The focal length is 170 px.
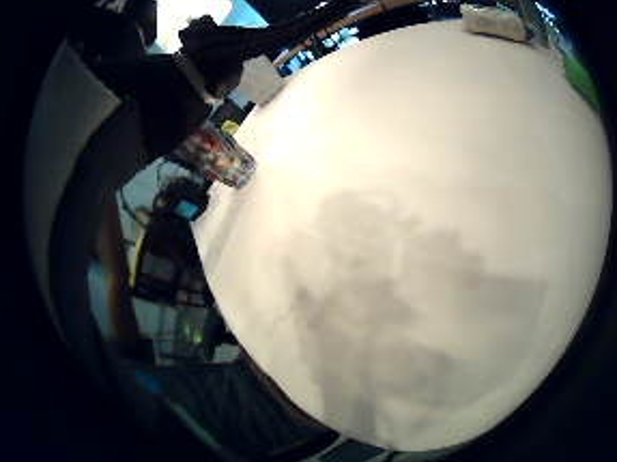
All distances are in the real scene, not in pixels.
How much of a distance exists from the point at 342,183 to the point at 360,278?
0.080m

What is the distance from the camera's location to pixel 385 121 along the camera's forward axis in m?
0.119

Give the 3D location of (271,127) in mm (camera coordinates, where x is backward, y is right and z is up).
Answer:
(-297, -78, 212)

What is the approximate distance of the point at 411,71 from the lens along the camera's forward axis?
0.340 feet

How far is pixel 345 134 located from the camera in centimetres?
15.0

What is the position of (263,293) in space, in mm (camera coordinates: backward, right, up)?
(-169, -46, -66)

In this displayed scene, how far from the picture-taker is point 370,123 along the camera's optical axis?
13.0cm

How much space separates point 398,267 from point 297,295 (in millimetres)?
84

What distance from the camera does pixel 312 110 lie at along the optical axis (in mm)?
204

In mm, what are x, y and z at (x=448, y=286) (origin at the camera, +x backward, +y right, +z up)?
(-73, 75, -34)

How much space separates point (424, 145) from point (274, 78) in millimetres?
494

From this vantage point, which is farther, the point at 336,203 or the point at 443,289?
the point at 336,203

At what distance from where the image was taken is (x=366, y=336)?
0.308 ft

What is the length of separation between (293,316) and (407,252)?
0.336ft

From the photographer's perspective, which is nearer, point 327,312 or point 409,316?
point 409,316

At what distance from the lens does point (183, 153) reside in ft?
0.644

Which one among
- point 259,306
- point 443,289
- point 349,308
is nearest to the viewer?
point 443,289

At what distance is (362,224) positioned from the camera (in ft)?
0.390

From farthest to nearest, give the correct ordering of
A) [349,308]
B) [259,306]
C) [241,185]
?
[241,185]
[259,306]
[349,308]

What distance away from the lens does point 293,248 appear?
157 mm

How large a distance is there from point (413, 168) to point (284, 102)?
33.4 cm

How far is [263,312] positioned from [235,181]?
222 mm
